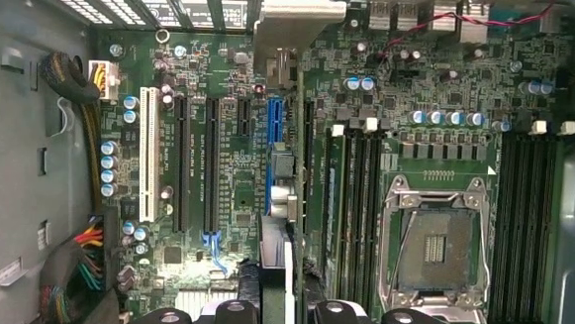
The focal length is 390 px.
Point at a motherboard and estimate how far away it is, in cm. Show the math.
Position in the image: (422, 130)
Endpoints: (103, 167), (558, 198)
Size in the image = √((558 - 103)² + (198 - 167)²) = 456 px
Real size ≈ 31.6 cm
Depth = focal length × real size / size in the image = 390 × 31.6 / 456 = 27.0 cm
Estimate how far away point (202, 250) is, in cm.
26.6
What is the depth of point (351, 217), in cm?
26.8
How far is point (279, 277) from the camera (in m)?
0.13
